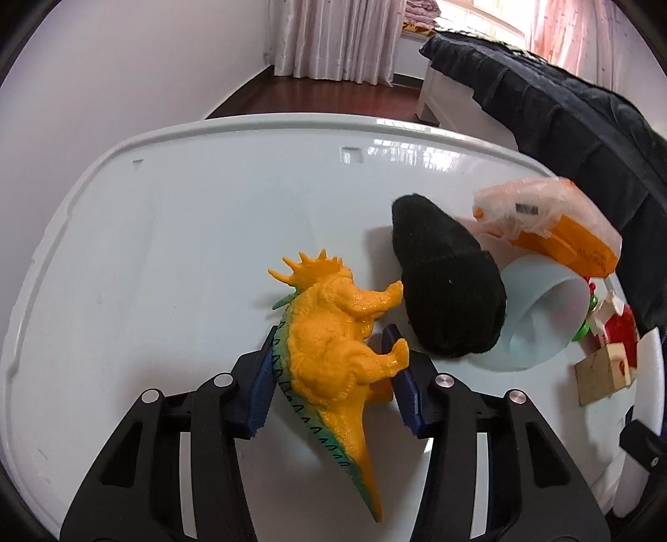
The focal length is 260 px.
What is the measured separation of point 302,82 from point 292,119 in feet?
5.246

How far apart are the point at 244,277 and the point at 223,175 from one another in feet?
0.336

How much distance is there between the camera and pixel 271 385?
90 mm

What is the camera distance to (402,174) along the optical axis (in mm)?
202

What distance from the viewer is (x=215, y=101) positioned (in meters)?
0.846

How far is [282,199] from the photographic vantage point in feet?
0.568

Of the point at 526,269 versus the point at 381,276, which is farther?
the point at 381,276

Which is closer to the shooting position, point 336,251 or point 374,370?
point 374,370

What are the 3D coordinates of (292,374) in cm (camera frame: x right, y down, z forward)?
(-1.5, 3.6, 8.4)

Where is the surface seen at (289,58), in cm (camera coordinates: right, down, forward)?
(-30.8, -142.9, 125.4)

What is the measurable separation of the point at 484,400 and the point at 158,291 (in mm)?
170

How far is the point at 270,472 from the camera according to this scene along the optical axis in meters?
0.084

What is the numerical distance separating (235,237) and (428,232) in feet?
0.372

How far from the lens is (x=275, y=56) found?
123.8 centimetres

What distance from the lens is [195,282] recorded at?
13.2 cm

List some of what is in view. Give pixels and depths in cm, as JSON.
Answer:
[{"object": "pale translucent cup", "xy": [537, 313], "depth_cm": 14.1}, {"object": "orange toy dinosaur", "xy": [329, 350], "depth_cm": 8.4}, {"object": "glossy white worktop", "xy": [166, 234], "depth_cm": 14.8}]

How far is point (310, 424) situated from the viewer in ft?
0.272

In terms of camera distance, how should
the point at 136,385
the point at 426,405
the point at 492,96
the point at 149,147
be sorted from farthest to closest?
the point at 492,96 > the point at 149,147 > the point at 136,385 > the point at 426,405
